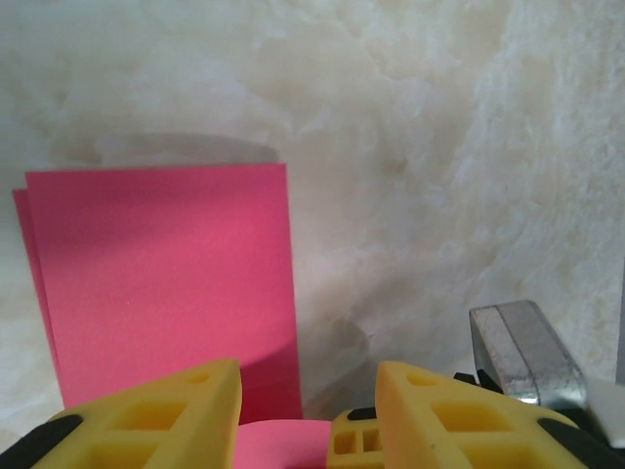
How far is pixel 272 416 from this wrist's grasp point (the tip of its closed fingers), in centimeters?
10.1

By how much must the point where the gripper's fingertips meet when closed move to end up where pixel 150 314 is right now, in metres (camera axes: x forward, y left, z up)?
(0.046, 0.057, 0.006)

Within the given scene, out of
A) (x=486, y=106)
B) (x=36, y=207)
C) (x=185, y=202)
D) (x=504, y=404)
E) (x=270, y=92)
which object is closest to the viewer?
(x=504, y=404)

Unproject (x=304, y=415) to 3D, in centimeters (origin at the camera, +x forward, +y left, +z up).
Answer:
(19.4, 0.1, -9.0)

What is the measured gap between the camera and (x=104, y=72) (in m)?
0.13

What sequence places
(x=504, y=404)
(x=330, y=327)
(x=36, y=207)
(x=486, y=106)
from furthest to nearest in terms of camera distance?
1. (x=486, y=106)
2. (x=330, y=327)
3. (x=36, y=207)
4. (x=504, y=404)

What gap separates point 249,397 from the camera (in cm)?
17.0

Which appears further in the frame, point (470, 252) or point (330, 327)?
point (470, 252)

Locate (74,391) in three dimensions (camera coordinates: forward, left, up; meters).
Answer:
(0.131, 0.080, -0.053)

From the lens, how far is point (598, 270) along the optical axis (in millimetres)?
406

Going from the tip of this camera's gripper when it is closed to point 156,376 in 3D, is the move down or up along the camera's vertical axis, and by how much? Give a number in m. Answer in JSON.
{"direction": "down", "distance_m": 0.018}

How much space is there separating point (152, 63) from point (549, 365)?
0.522 ft

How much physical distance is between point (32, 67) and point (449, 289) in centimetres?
24.1

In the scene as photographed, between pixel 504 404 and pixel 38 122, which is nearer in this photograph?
pixel 504 404

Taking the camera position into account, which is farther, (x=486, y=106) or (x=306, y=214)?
(x=486, y=106)

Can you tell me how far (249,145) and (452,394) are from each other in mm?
123

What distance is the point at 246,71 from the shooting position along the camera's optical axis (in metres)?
0.16

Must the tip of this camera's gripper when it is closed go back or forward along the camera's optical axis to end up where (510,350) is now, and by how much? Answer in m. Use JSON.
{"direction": "forward", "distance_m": 0.022}

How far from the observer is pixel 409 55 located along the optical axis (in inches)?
8.18

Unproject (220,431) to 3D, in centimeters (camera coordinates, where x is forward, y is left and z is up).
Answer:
(7.4, 1.7, -3.8)

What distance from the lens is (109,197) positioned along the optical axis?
128mm

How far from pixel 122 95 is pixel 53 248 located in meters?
0.06

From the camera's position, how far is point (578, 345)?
0.40 metres

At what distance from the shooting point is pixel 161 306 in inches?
5.56

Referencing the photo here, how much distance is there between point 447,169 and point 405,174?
0.128 ft

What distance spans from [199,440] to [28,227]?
0.321 ft

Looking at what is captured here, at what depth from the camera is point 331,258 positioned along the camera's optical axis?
0.630ft
